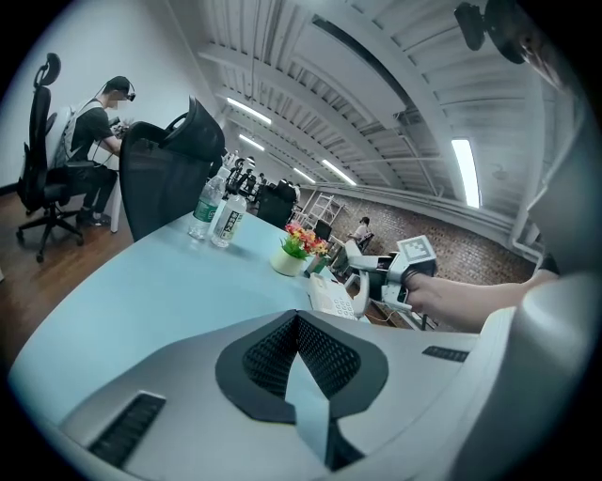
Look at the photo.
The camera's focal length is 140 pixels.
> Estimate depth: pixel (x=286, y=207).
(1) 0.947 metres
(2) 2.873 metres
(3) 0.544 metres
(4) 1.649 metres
(4)
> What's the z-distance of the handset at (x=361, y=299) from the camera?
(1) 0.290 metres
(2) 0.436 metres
(1)
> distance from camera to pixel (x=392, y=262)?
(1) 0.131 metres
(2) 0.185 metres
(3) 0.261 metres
(3)
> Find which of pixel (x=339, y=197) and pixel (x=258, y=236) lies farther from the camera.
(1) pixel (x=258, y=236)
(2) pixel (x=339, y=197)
(2)
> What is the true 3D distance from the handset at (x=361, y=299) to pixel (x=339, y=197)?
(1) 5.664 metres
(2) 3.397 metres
(1)
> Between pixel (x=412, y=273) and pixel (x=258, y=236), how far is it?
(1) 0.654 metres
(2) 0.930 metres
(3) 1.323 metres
(1)
